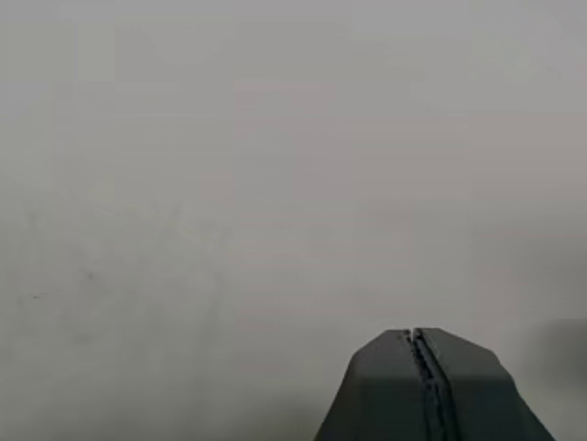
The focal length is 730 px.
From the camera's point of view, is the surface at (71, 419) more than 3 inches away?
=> yes
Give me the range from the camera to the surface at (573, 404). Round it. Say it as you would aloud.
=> six inches
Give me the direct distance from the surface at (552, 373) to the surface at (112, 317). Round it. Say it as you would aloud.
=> four inches
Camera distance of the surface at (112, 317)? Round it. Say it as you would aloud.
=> six inches
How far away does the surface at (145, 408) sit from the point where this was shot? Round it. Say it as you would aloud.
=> five inches
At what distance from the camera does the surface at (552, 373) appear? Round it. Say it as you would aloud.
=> seven inches
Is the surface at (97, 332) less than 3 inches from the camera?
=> no
